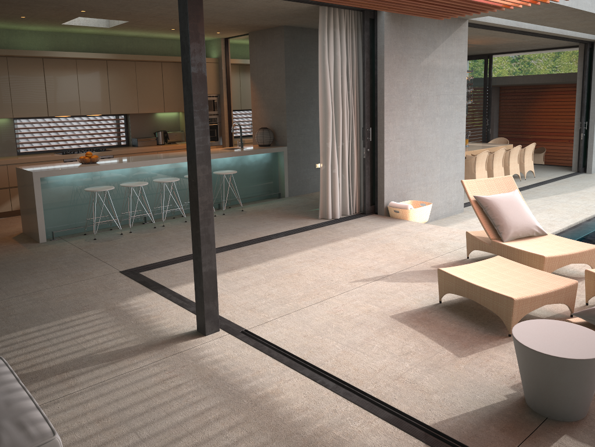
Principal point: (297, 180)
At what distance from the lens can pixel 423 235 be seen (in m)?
6.42

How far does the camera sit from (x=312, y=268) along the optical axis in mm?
5253

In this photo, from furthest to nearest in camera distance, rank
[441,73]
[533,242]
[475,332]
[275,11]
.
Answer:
[441,73] > [275,11] > [533,242] > [475,332]

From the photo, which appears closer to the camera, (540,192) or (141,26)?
(141,26)

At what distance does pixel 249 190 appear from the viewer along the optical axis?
28.7 ft

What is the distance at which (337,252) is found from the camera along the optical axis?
5.80 meters

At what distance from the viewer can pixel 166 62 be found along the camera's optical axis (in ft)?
32.1

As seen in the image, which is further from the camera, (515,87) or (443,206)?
(515,87)

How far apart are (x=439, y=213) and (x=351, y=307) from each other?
470 centimetres

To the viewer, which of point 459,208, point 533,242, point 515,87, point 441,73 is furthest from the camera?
point 515,87

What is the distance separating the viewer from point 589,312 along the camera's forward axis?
10.2 feet

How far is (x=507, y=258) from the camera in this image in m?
4.91

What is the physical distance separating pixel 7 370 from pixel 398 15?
646cm

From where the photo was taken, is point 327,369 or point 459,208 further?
point 459,208

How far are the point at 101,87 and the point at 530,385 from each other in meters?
8.28

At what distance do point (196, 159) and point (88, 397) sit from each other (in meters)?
1.60

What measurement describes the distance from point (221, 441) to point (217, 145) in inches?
324

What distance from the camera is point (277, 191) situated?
30.1ft

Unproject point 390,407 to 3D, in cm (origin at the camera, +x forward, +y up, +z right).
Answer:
(283, -125, 51)

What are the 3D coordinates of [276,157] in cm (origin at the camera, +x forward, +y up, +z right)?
(908, 40, -37)

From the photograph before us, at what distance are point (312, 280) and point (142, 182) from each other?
11.0ft

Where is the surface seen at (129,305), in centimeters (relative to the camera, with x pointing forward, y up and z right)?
(434, -106, -142)

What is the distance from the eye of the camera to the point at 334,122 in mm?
7310
